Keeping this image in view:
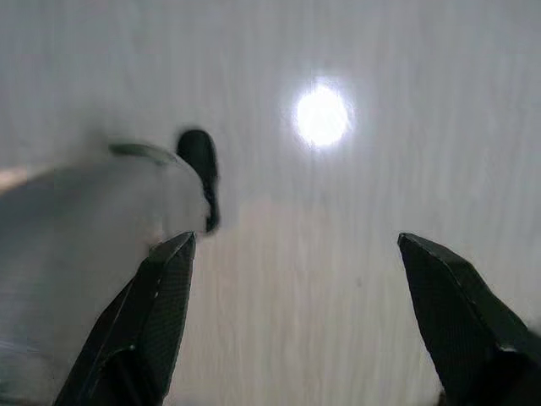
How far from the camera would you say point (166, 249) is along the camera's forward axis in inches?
3.72

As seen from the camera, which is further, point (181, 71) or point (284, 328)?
point (284, 328)

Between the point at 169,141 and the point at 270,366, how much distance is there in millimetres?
492

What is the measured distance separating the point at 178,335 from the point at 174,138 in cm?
54.9

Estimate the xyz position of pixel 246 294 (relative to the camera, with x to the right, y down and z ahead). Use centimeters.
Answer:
(-4.6, 18.9, 67.3)

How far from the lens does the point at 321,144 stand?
24.16 inches

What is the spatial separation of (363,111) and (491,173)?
0.267 m

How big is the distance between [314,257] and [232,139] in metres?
0.272

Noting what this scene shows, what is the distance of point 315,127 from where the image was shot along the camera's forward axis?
1.991 ft

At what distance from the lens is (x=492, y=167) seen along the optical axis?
623 millimetres

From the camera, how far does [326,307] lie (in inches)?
26.84

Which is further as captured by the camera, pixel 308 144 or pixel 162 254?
pixel 308 144

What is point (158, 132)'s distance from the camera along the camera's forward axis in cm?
60.2

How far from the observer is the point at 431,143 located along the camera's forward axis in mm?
613

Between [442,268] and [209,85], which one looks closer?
[442,268]

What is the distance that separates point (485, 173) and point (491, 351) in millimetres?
666

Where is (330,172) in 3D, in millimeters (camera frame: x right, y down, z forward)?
(110, -47, 626)

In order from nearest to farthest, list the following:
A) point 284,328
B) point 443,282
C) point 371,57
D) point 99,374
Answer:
point 99,374 → point 443,282 → point 371,57 → point 284,328

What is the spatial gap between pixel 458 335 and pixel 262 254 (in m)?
0.586

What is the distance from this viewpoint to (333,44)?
57.4 cm

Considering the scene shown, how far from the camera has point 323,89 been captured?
0.592 m

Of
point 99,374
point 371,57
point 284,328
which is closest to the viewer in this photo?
point 99,374

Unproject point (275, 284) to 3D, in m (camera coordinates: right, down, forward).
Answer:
(0.012, 0.169, 0.671)
